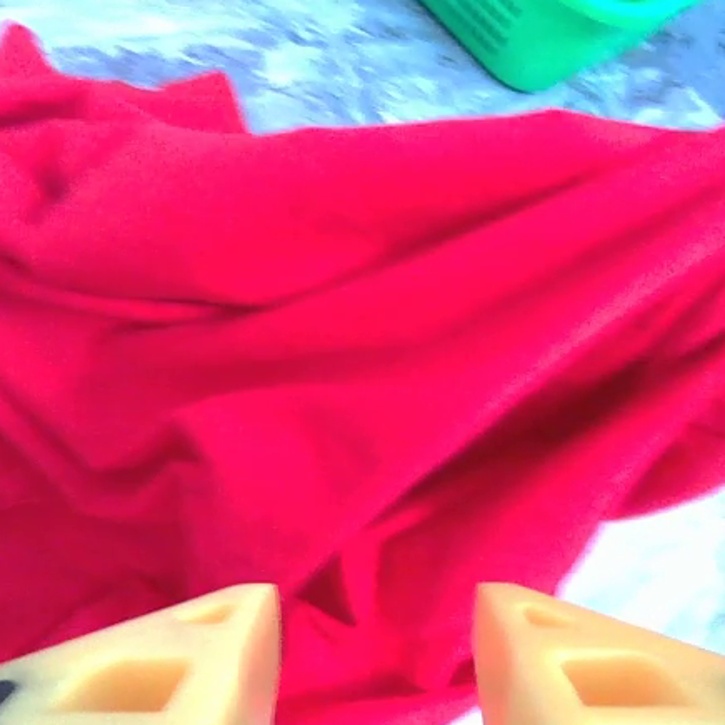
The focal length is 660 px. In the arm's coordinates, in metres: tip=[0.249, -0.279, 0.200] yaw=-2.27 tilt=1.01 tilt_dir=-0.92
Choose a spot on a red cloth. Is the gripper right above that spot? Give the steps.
Red cloth: at (155, 355)
Going straight down, the gripper lands at: (216, 699)
Gap right in the image ≈ -0.040 m
Gap up in the image ≈ 0.096 m
Image right, in the arm's axes = (cos(yaw), sin(yaw)) = (cos(-2.27), sin(-2.27)) = (-0.644, -0.765)
Image up, in the arm's axes = (-sin(yaw), cos(yaw)) = (0.765, -0.644)
Move = gap right · image right + gap up · image up = -0.040 · (-0.644, -0.765) + 0.096 · (0.765, -0.644) = (0.099, -0.031) m
New position = tip + move = (0.249, -0.279) + (0.099, -0.031) = (0.348, -0.310) m
Length of the move = √(0.099² + (-0.031)²) = 0.104 m
Lined up (within 0.02 m)? 0.104 ≥ 0.02, so no
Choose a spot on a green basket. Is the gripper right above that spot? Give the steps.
Green basket: at (534, 27)
Going straight down, the gripper lands at: (216, 699)
Gap right in the image ≈ 0.149 m
Gap up in the image ≈ 0.390 m
Image right, in the arm's axes = (cos(yaw), sin(yaw)) = (cos(-2.27), sin(-2.27)) = (-0.644, -0.765)
Image up, in the arm's axes = (-sin(yaw), cos(yaw)) = (0.765, -0.644)
Move = gap right · image right + gap up · image up = 0.149 · (-0.644, -0.765) + 0.390 · (0.765, -0.644) = (0.202, -0.365) m
New position = tip + move = (0.249, -0.279) + (0.202, -0.365) = (0.451, -0.644) m
Length of the move = √(0.202² + (-0.365)²) = 0.417 m
Lined up (within 0.02 m)? 0.417 ≥ 0.02, so no
